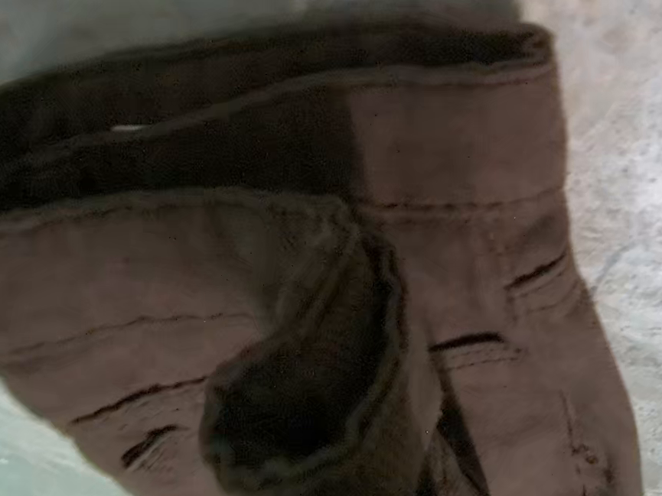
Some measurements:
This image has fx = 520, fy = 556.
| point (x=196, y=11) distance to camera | 107mm. |
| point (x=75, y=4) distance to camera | 114mm. |
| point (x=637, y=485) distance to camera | 190mm. |
